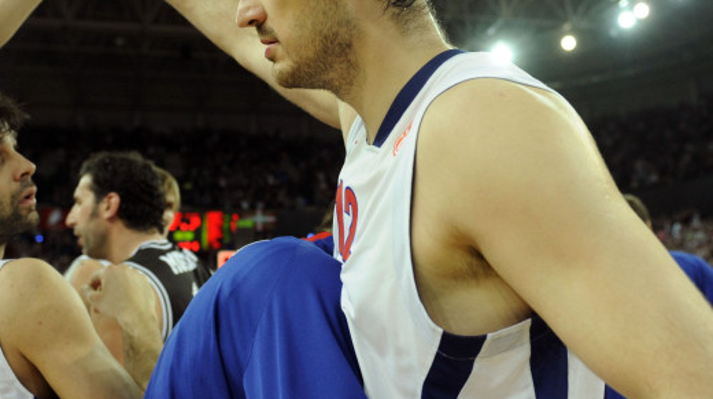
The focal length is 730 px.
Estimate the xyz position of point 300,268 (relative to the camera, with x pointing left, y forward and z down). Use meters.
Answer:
(0.09, 1.21, 0.11)

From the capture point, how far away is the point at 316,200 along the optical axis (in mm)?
21431

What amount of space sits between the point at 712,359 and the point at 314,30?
0.86 m

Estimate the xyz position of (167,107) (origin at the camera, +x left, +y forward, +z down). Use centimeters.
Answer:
(582, 2218, -284)

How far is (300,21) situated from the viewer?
1.38 metres

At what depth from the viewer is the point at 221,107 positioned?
75.4 feet

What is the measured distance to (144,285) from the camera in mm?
2057

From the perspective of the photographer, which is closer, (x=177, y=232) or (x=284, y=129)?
(x=177, y=232)

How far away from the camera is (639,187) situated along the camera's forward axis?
20845 millimetres

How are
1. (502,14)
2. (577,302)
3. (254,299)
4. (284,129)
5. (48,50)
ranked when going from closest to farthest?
1. (577,302)
2. (254,299)
3. (502,14)
4. (48,50)
5. (284,129)

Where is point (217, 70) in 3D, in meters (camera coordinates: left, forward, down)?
(4.16, 21.55, -3.84)

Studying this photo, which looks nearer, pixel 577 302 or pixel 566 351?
pixel 577 302

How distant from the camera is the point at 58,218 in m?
18.1

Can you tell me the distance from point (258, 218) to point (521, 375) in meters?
17.8

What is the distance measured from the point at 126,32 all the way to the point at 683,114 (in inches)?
607

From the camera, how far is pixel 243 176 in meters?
21.7

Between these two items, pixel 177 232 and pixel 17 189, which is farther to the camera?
pixel 177 232

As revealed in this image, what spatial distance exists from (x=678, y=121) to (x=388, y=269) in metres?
22.5

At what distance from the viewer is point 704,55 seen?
2132cm

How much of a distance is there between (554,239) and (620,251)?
0.25ft

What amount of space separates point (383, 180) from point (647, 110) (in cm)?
2326

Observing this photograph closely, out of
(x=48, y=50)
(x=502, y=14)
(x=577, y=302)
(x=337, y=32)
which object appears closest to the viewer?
(x=577, y=302)

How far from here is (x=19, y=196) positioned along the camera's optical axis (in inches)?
75.9
